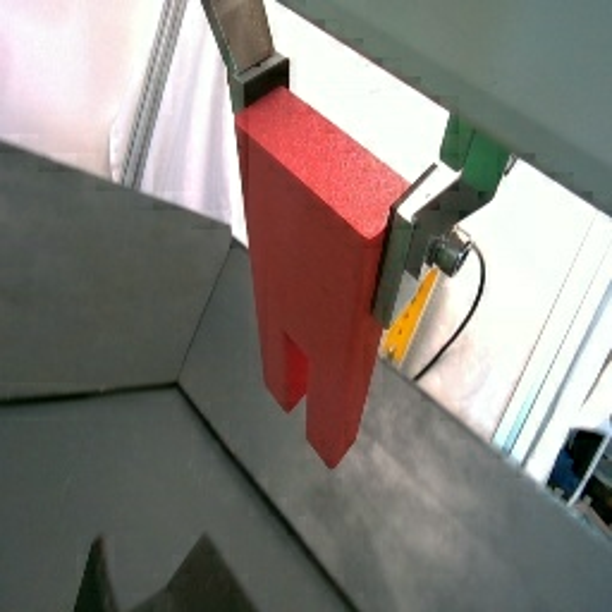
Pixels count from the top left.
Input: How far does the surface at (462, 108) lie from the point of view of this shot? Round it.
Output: The depth is 7 cm.
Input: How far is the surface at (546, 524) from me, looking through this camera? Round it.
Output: Depth: 38 cm.
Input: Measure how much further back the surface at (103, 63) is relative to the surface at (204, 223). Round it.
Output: Estimated 29 cm.
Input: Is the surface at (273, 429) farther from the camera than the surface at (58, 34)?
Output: no
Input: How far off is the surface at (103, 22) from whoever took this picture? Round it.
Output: Roughly 88 cm from the viewpoint.
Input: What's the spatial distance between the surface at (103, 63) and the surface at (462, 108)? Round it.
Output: Approximately 106 cm.
